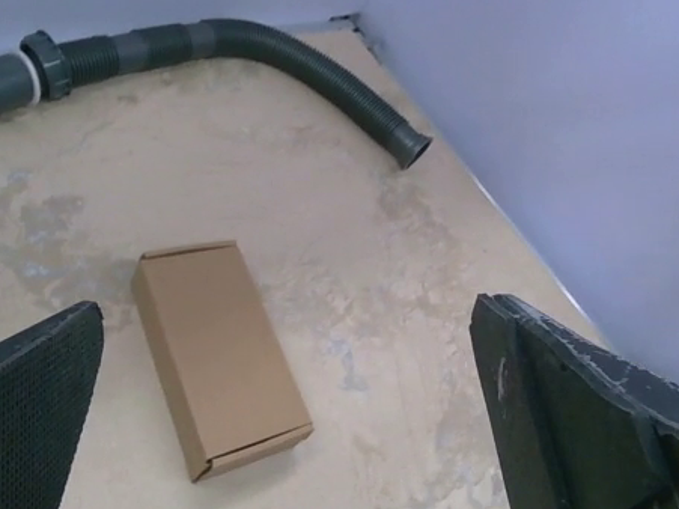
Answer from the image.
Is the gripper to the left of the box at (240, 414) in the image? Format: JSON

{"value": false}

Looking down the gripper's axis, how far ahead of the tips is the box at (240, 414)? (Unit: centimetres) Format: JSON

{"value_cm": 12.5}

